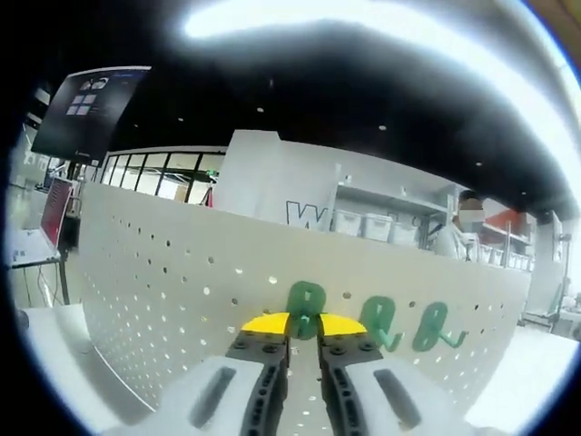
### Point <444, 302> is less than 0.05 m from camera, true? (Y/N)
N.

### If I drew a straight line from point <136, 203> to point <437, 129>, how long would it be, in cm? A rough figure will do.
Roughly 277 cm.

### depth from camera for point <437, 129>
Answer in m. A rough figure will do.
Its depth is about 1.78 m.

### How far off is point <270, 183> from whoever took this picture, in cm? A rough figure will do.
The camera is 260 cm from point <270, 183>.

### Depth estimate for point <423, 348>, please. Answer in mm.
That's 108 mm.

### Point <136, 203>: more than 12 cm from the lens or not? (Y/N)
Y.

